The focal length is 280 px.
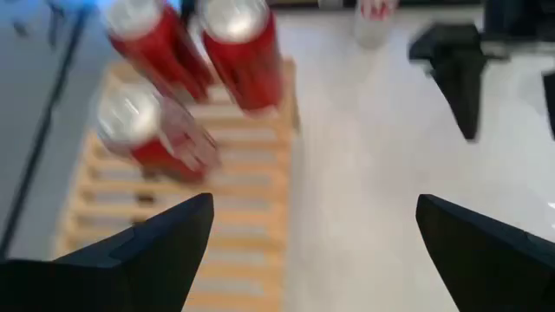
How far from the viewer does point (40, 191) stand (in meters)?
1.478

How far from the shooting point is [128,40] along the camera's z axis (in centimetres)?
22.8

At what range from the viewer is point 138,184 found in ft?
1.024

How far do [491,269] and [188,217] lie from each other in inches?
3.28

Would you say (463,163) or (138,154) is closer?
(138,154)

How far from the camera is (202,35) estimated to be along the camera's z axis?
0.731 feet

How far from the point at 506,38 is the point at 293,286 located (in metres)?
0.383

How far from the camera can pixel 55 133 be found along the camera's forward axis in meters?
1.596

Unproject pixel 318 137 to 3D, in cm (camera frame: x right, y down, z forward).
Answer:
(6.7, -3.8, 48.8)

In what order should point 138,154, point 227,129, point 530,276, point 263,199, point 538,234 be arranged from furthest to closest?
point 538,234 → point 227,129 → point 263,199 → point 138,154 → point 530,276

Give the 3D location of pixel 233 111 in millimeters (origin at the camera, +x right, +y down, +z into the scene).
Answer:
(-55, -57, 337)

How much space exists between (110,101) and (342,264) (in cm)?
36.5

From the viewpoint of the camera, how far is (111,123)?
200 mm

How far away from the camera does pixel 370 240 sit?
1.393 ft

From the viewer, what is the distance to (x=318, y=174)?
1.532ft

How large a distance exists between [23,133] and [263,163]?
198.4 cm

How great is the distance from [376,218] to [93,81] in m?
1.877

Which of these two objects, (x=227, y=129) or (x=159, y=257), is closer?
(x=159, y=257)

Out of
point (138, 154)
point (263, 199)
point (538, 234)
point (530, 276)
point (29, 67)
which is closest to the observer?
point (530, 276)

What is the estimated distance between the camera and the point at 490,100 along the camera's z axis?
1.549 ft

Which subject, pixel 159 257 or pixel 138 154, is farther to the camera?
pixel 138 154

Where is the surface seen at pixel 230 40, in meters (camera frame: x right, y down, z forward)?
(-0.038, -0.091, 0.213)

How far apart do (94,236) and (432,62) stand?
1.272 ft
